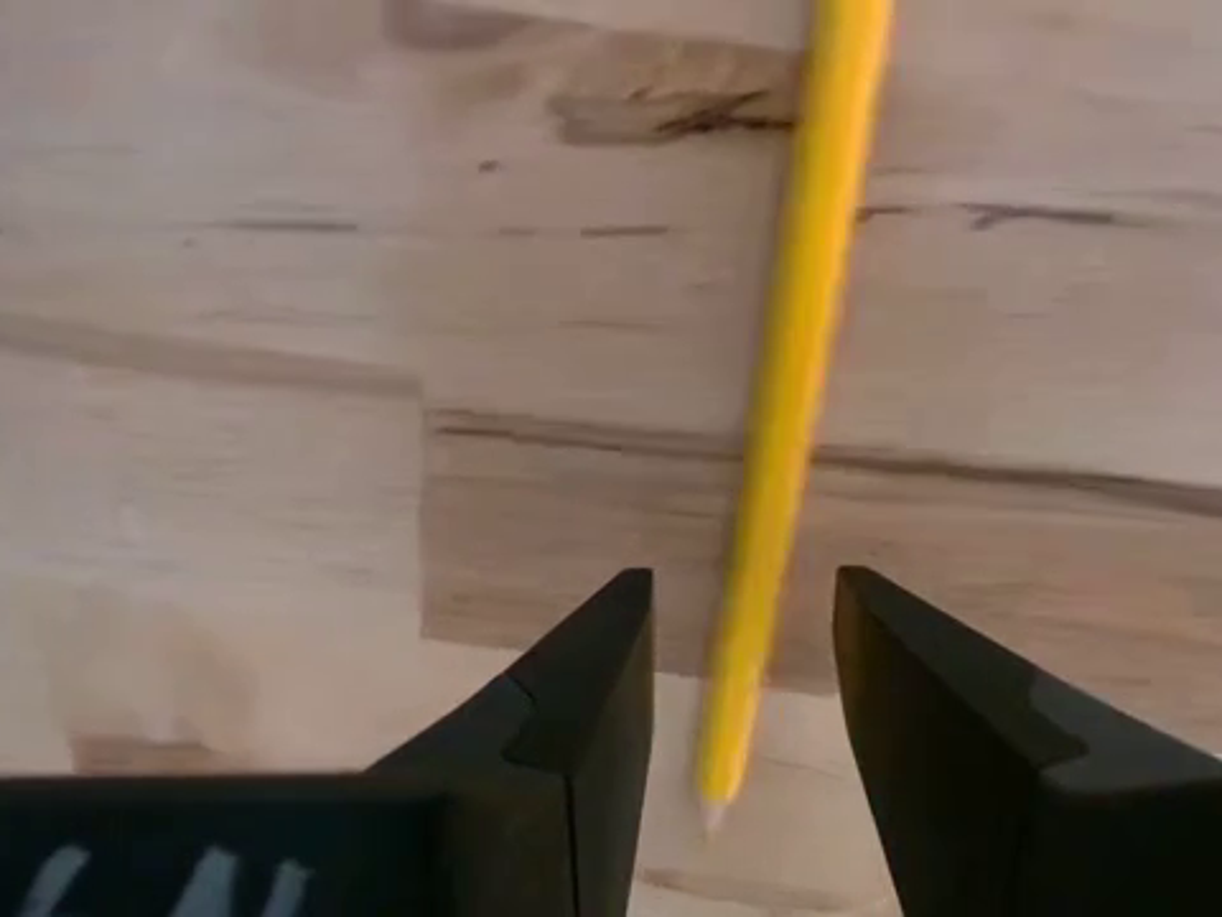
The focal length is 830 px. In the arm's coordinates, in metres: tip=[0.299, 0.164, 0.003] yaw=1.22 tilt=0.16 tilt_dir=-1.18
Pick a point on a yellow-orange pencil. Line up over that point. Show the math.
Yellow-orange pencil: pixel (805, 240)
Spot straight below the gripper: (759, 560)
Offset right in the picture: about 0.004 m
Offset up in the picture: about 0.045 m
Picture right, in the arm's axes = (cos(yaw), sin(yaw)) = (cos(1.22), sin(1.22)) = (0.344, 0.939)
Picture up, in the arm's axes = (-sin(yaw), cos(yaw)) = (-0.939, 0.344)
Move = offset right * picture right + offset up * picture up = 0.004 * (0.344, 0.939) + 0.045 * (-0.939, 0.344) = (-0.041, 0.019) m
Target = tip + move = (0.299, 0.164) + (-0.041, 0.019) = (0.258, 0.183) m
Length of the move = sqrt((-0.041)^2 + 0.019^2) = 0.045 m
Already lined up (within 0.02 m)? 0.045 >= 0.02, so no
